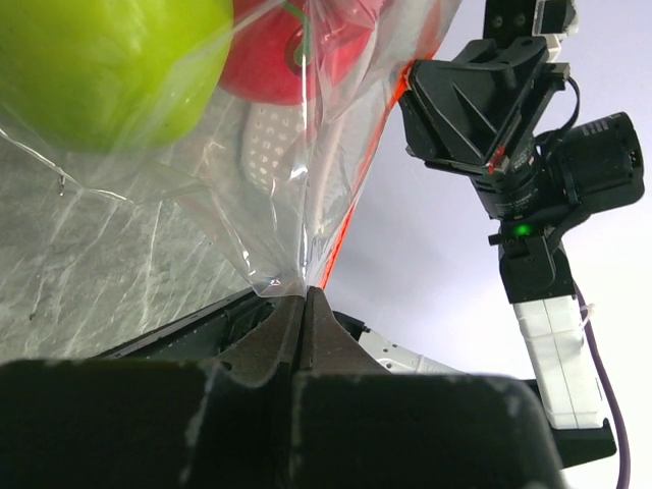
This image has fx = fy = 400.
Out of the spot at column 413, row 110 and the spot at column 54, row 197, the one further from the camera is the spot at column 413, row 110.
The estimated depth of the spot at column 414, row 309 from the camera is 0.81m.
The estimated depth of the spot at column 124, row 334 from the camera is 0.28m.
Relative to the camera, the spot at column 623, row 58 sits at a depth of 0.69m.
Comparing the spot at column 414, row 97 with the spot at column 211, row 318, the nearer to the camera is the spot at column 414, row 97.
